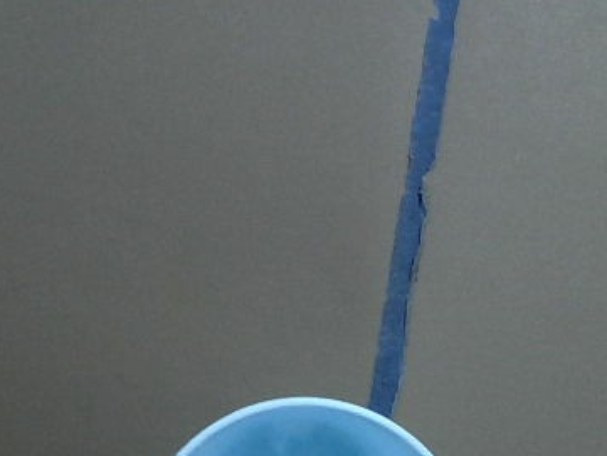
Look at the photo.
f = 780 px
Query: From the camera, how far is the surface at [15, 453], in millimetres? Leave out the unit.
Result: 249
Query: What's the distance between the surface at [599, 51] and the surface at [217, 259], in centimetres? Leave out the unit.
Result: 15.0
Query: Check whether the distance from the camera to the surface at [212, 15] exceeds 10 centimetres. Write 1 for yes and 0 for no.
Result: 1
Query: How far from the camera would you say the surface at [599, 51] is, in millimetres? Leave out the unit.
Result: 274
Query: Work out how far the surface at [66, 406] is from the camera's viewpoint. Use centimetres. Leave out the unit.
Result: 25.1
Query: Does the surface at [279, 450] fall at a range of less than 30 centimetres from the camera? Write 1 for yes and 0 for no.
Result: 1
